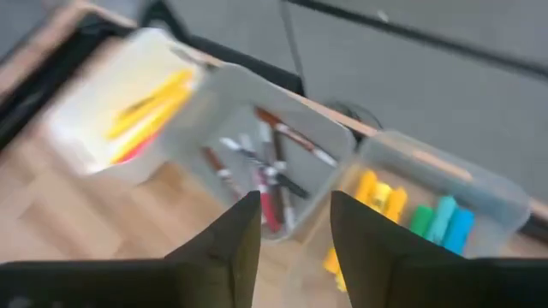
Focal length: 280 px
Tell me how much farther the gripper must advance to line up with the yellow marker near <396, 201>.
0.167 m.
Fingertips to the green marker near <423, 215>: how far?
0.237 m.
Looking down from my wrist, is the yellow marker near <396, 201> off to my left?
No.
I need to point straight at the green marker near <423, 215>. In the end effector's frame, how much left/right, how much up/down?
Right 0.148 m, down 0.104 m.
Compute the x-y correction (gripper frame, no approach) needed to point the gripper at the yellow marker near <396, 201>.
Right 0.124 m, down 0.095 m.
